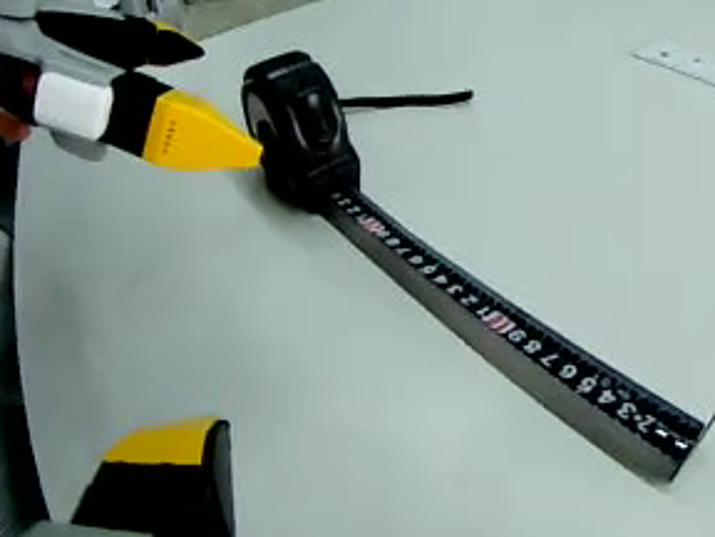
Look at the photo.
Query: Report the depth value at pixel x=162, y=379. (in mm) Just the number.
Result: 255
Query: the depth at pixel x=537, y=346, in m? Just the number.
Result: 0.216
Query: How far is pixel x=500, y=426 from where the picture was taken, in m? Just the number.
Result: 0.206
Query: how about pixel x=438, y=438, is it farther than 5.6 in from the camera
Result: yep
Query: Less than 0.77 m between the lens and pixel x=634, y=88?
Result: yep
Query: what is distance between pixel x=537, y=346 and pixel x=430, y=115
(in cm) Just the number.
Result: 23.8
